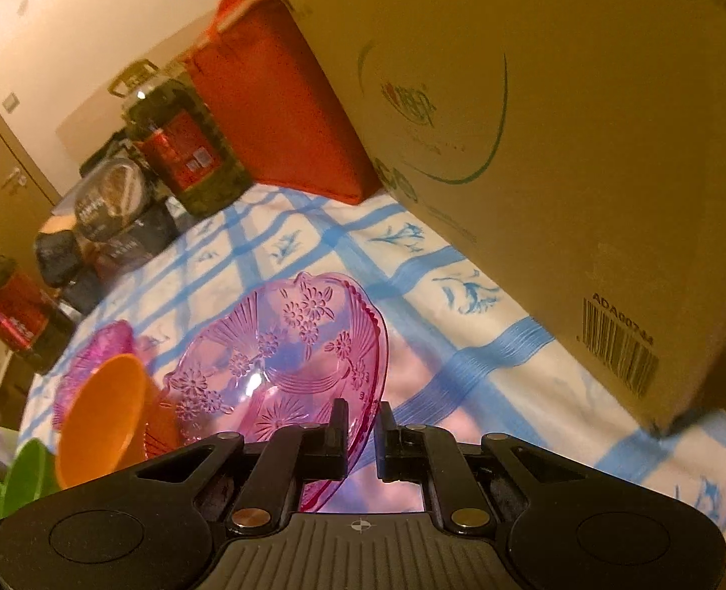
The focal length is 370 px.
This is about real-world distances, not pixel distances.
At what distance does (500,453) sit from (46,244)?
0.82m

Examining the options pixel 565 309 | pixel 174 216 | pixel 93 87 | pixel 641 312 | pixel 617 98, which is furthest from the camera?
pixel 93 87

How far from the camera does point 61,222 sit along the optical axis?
0.60 meters

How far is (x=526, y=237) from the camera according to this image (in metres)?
0.20

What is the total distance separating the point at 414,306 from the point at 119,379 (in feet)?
0.99

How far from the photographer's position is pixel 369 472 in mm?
228

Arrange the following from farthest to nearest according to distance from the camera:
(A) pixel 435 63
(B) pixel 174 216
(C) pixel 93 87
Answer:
(C) pixel 93 87 > (B) pixel 174 216 > (A) pixel 435 63

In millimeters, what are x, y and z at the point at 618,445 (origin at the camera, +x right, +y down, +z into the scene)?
(147, 83, 165)

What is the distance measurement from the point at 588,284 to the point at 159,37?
6.450ft

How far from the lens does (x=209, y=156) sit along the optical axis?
0.61 meters

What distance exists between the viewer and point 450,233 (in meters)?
0.33

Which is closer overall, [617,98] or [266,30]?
[617,98]

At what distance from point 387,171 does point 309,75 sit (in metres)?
0.14

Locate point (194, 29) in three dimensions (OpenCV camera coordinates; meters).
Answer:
(-0.785, -1.274, 1.312)

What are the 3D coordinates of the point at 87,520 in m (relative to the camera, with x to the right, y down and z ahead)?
(-0.048, 0.038, 0.043)

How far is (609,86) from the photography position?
3.23 inches

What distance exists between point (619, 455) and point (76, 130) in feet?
7.07

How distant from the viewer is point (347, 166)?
437 millimetres

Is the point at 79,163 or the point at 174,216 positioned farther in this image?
the point at 79,163

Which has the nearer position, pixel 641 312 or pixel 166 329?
pixel 641 312

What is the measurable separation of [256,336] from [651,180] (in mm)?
213

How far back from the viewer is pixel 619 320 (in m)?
0.15

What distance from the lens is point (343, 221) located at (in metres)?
0.45
